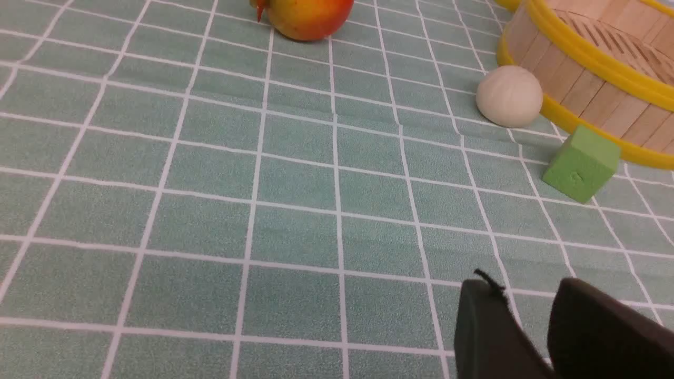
**Question:** Report the depth value at the basket. Measure in m. Answer in JSON.
**Answer:** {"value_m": 0.373}

**Question:** Which is at less depth: the surface at x=325, y=246 or the surface at x=355, y=70? Answer in JSON.
**Answer:** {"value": "surface at x=325, y=246"}

**Question:** Give me the range from the camera to the surface at x=93, y=61. Measure in m. Answer in JSON.
**Answer:** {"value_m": 0.300}

